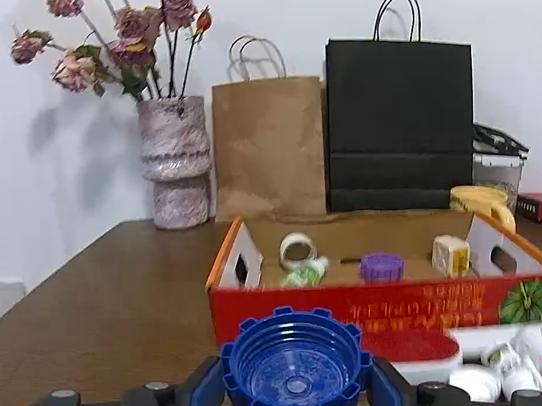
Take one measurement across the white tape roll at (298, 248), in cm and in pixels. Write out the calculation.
Physical size ≈ 4.8 cm
Edge pixels: (279, 257), (312, 241)
Apparent size = √((312 − 279)² + (257 − 241)²) = 37 px
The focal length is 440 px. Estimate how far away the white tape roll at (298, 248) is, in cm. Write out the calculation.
Distance from the camera = focal length × physical size / apparent size = 440 × 4.8 / 37 = 57.1 cm
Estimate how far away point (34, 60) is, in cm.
77.1
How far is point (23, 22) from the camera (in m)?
0.736
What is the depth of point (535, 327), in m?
0.324
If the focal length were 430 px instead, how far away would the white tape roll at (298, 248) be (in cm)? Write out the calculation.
Distance from the camera = focal length × physical size / apparent size = 430 × 4.8 / 37 = 55.8 cm
